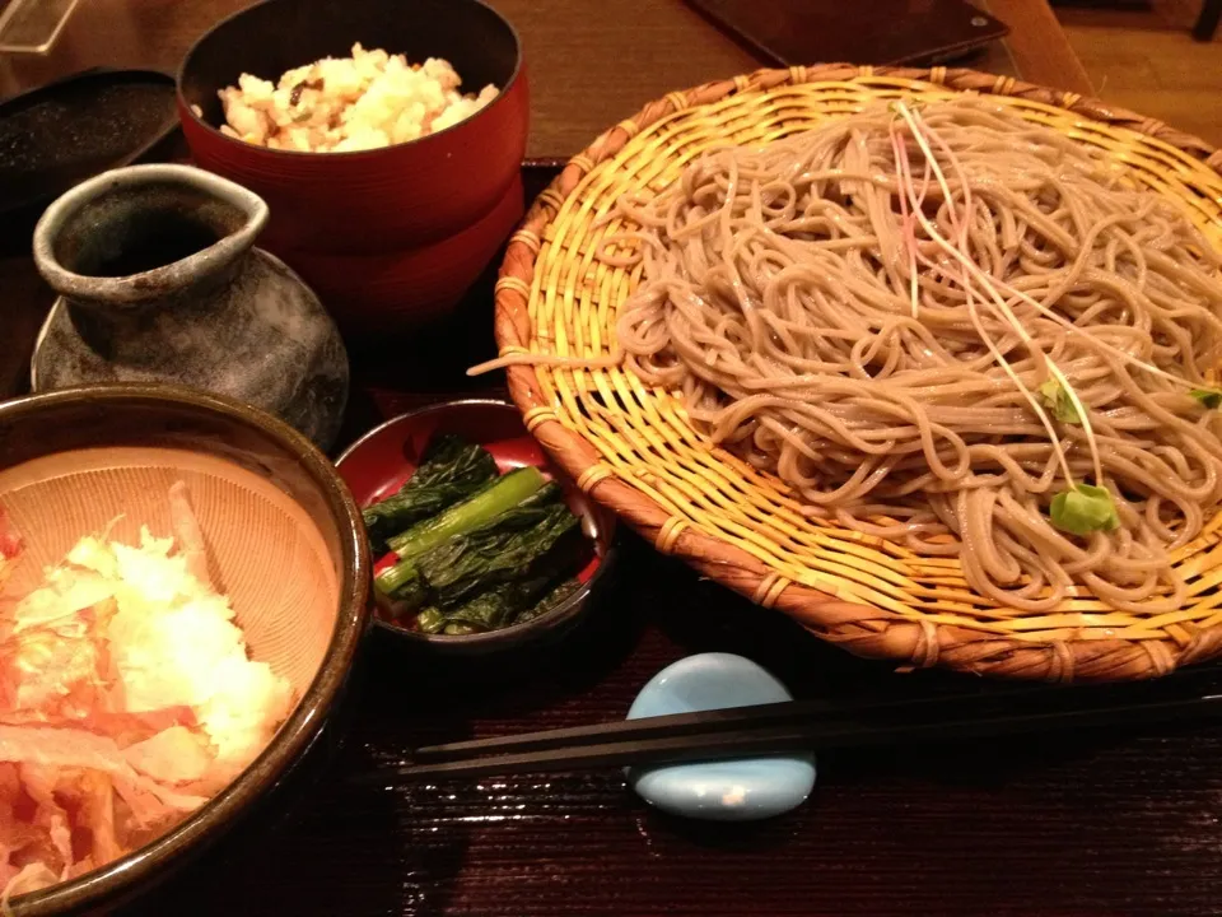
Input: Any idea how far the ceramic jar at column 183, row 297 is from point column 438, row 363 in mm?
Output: 119
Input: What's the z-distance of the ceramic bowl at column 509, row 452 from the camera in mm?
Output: 395
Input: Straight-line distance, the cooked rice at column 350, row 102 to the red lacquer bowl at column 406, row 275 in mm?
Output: 66
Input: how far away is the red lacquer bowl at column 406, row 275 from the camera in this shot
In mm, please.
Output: 380
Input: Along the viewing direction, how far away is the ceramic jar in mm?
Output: 308
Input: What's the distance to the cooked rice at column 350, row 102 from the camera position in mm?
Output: 394
